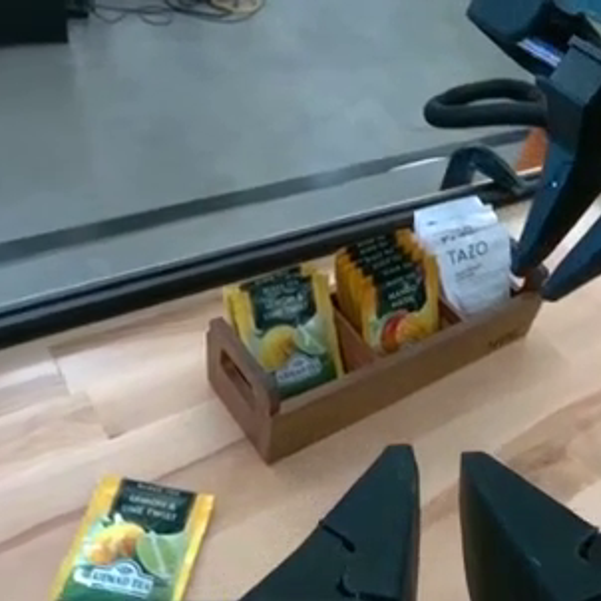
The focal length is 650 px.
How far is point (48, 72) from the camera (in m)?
2.186
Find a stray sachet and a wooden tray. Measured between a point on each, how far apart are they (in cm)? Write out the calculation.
Stray sachet: pixel (136, 544), depth ≈ 34.9 cm
Wooden tray: pixel (287, 424), depth ≈ 38.3 cm
Gap across the image ≈ 9.9 cm
Depth gap = 38.3 − 34.9 = 3.4 cm
Total distance = √(gap across the image² + depth gap²) = √(9.9² + 3.4²) = 10.5 cm
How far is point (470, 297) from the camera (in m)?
0.473
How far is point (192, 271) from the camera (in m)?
0.475
